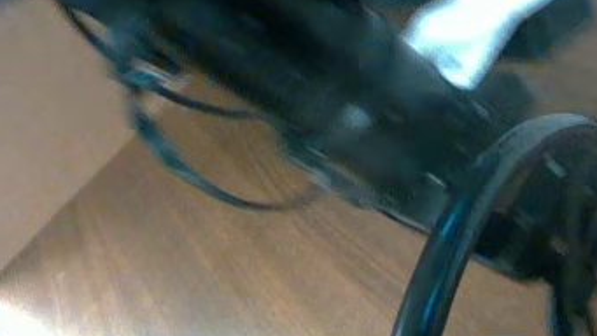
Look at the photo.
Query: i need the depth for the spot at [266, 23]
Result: 0.174 metres
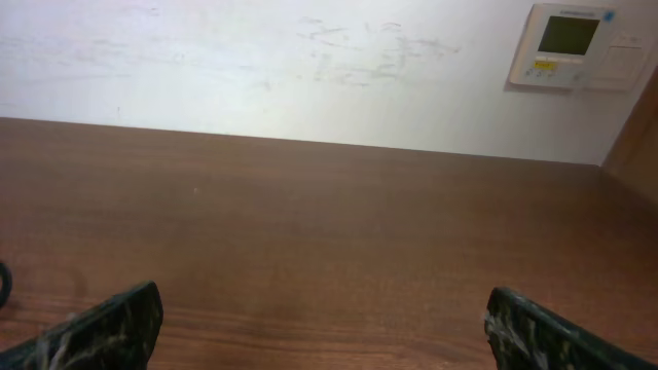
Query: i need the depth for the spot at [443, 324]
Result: 0.299 metres
